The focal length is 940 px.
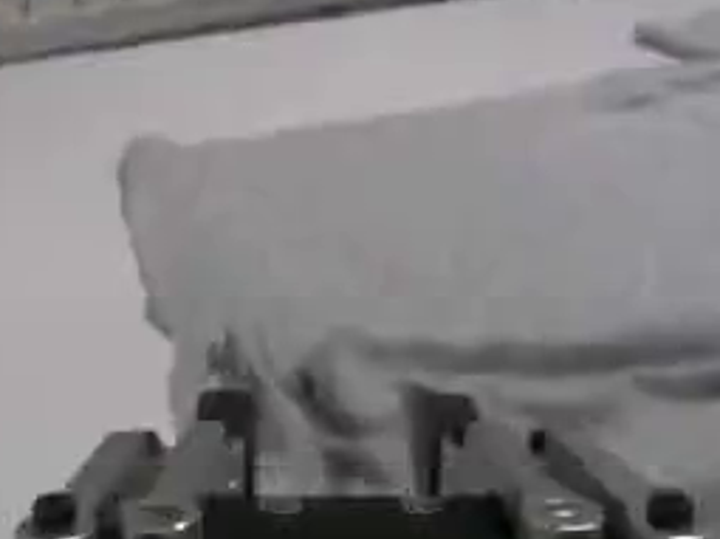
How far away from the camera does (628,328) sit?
0.349 m

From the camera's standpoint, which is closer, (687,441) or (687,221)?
(687,441)

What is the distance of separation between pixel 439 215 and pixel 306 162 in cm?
9.1

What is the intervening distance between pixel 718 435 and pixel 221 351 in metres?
0.172

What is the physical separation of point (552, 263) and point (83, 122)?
31.4cm

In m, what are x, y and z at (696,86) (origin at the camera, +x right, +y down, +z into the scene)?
(0.189, -0.105, 0.540)

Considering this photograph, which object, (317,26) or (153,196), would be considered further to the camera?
(317,26)

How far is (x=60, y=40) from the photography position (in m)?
0.994

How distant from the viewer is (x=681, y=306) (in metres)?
0.362

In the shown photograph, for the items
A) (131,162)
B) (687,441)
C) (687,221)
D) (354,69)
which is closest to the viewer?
(687,441)

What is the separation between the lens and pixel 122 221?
1.491 ft

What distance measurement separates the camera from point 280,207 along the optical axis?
447 mm

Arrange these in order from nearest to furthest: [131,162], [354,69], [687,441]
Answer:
[687,441]
[131,162]
[354,69]

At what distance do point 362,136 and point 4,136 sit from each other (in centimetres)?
22.2

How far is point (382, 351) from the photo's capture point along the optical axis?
34.3cm

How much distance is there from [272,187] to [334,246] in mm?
72

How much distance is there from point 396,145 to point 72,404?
0.238m

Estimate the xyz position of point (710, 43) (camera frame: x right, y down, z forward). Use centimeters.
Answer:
(21.8, -14.3, 59.5)

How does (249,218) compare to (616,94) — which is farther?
(616,94)

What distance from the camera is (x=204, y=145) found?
0.521m

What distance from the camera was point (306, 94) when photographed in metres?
0.577

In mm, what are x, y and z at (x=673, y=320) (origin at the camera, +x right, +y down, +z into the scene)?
(113, 18, 354)

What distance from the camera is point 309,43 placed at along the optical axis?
2.167ft
